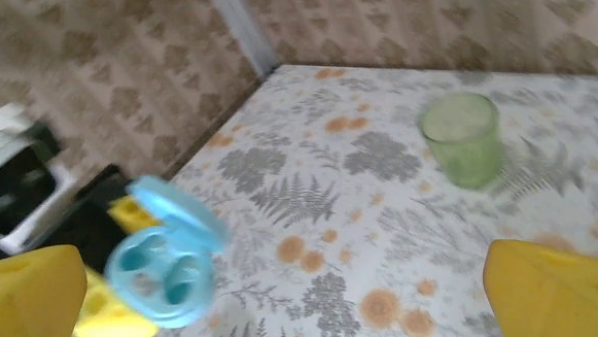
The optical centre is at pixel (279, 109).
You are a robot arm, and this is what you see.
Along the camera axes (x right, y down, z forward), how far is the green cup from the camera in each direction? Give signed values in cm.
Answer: 21.0, 1.9, 47.0
